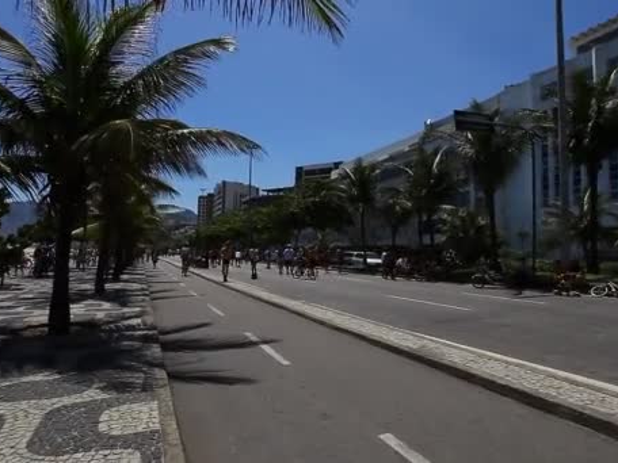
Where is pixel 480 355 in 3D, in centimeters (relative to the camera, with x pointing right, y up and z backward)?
(239, -173, -968)

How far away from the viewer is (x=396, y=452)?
5.55 meters

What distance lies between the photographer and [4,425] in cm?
601

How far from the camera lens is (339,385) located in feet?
26.8

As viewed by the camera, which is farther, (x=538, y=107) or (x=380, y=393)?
(x=538, y=107)

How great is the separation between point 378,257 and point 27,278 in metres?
26.6

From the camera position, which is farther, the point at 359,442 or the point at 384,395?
the point at 384,395

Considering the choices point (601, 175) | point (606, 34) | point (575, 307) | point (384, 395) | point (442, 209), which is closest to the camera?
point (384, 395)

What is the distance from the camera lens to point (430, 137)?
45454 millimetres

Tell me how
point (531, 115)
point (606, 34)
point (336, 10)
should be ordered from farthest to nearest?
point (606, 34) > point (531, 115) > point (336, 10)

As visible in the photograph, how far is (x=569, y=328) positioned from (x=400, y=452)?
28.7ft

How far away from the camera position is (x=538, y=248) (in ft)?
113

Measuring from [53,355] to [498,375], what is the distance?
598cm

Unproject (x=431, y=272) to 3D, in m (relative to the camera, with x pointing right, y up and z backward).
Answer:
(6.34, -2.14, -35.82)

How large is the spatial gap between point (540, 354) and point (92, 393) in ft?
21.1

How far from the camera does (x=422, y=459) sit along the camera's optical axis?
17.6 ft

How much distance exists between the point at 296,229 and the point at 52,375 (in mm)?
59780

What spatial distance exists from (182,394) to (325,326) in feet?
20.3

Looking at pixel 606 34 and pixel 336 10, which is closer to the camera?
pixel 336 10

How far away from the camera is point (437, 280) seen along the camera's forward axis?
34413 mm

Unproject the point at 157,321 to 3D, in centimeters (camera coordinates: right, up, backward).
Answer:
(-340, -203, -1557)

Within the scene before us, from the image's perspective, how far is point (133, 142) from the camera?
9400mm

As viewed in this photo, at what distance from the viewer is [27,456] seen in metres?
5.17
